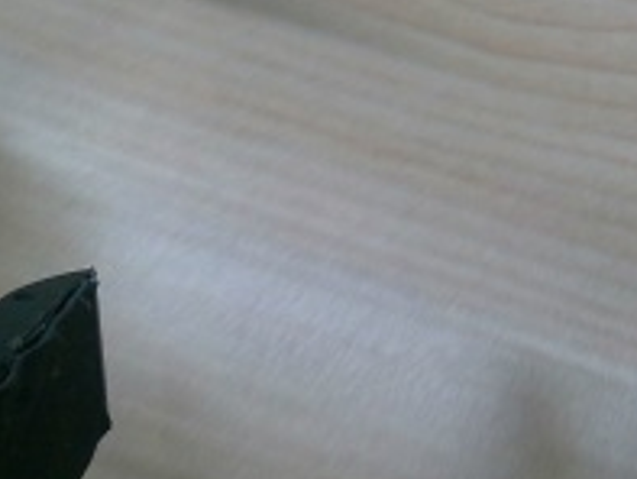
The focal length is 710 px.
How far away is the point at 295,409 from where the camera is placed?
12.4cm

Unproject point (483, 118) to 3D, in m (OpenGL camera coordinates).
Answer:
(0.033, 0.024, -0.142)

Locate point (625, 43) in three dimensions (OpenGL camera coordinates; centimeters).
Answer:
(6.4, 4.1, -14.8)

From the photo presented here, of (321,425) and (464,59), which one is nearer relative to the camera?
(321,425)

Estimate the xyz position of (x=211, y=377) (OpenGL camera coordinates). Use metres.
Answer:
(-0.019, -0.025, -0.126)

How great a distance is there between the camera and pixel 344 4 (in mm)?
151

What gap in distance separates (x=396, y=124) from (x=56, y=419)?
0.290 feet

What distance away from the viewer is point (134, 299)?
0.130 m

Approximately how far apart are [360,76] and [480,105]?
25 mm

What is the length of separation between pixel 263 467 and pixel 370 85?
77 mm

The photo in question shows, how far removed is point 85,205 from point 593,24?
4.36 inches

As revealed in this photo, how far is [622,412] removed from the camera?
12.4 centimetres

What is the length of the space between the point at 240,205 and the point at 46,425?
66mm

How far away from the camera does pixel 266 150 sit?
0.140m

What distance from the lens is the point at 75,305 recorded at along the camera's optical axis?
8.5 centimetres

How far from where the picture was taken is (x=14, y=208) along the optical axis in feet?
0.446

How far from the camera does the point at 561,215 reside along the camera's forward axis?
0.136 meters

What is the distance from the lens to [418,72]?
0.145m

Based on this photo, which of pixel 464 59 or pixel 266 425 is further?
pixel 464 59

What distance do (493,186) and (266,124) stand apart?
46mm
